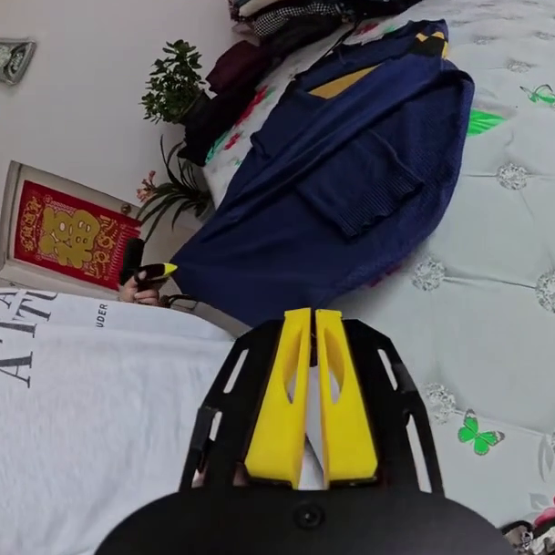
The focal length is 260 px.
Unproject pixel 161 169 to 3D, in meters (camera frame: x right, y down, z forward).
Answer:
(-0.946, -0.905, 1.932)

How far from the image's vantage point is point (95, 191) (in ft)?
6.597

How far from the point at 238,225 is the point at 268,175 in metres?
0.148

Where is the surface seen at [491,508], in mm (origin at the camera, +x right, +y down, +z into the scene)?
(210, 218, 123)

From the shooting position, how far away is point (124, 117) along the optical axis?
1.629 meters

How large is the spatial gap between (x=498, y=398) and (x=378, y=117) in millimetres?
500

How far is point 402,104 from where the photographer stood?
399 mm

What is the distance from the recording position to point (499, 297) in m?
0.207

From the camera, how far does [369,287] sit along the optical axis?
0.338m

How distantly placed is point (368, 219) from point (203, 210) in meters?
1.970

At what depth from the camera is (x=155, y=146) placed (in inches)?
71.76

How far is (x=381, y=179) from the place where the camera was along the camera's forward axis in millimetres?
368

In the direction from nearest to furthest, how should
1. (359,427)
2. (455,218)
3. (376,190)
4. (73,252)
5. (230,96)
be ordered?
(359,427) → (455,218) → (376,190) → (230,96) → (73,252)

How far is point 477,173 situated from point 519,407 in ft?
0.948

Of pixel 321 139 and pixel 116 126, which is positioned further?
pixel 116 126

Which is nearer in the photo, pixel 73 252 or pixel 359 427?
pixel 359 427

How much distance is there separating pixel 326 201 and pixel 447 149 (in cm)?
21.8

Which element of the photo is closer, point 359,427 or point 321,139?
point 359,427

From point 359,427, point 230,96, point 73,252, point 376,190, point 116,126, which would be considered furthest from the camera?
point 73,252

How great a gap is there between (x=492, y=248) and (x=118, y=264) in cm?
305.7

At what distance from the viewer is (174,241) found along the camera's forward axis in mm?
2519

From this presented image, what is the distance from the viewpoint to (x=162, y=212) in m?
2.055

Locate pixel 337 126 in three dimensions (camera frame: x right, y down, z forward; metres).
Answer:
(0.123, -0.336, 0.509)
